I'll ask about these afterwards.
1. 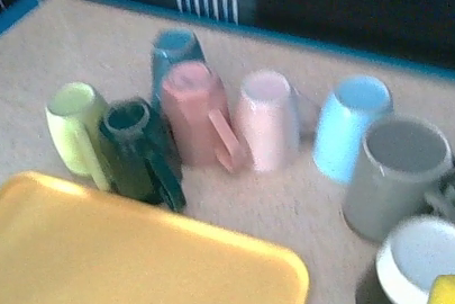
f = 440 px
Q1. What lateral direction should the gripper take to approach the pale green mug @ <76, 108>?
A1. Left.

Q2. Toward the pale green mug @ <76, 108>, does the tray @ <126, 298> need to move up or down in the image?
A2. Up.

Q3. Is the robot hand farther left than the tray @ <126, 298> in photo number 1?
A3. No.

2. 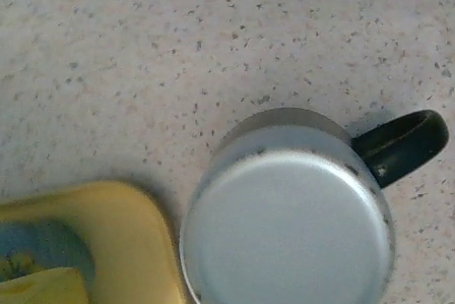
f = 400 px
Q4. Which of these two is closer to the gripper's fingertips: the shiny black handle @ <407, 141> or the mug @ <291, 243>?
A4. The mug.

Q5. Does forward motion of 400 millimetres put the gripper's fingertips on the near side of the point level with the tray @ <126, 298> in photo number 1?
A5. No.

